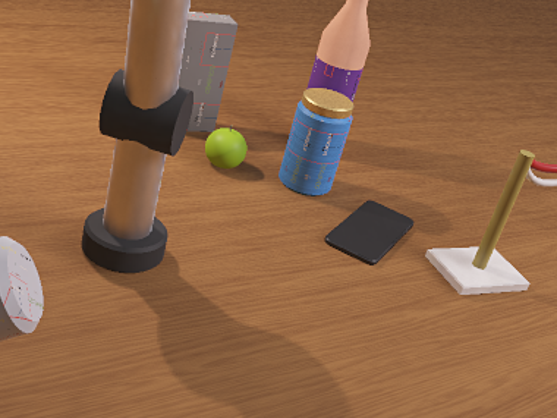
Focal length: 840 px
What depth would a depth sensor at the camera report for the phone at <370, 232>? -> 115.9 cm.
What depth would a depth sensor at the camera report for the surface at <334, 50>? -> 127.2 cm.
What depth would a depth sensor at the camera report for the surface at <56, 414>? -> 74.9 cm.
